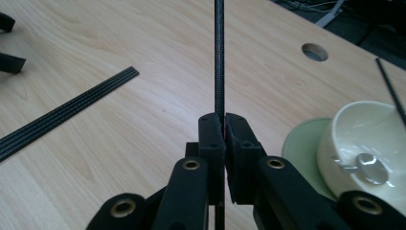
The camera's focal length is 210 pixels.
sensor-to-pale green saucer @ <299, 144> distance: 26.4 cm.
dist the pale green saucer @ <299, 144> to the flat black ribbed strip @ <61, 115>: 29.5 cm.
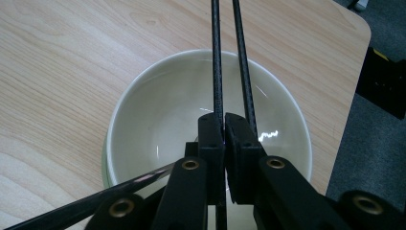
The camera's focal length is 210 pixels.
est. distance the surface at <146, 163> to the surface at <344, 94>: 23.1 cm.
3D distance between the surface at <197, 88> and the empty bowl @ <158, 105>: 3.2 cm.
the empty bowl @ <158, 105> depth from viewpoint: 15.8 cm.
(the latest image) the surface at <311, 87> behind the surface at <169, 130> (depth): 5.0 cm.
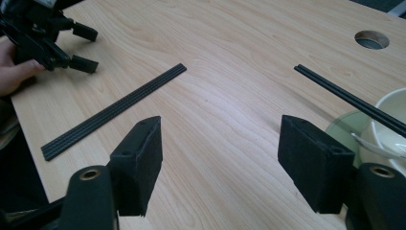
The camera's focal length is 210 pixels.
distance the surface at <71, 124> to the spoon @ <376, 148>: 36.7 cm.
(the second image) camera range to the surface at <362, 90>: 109.5 cm.
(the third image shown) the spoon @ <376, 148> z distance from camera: 17.9 cm.
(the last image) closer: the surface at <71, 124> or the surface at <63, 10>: The surface at <71, 124>.
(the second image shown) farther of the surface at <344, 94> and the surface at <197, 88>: The surface at <344, 94>.
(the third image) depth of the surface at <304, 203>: 21.8 cm.
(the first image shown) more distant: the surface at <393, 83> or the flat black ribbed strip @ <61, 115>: The surface at <393, 83>.
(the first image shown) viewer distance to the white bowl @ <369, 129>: 24.2 cm.
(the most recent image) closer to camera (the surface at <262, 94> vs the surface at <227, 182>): The surface at <227, 182>.
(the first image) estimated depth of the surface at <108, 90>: 27.7 cm.
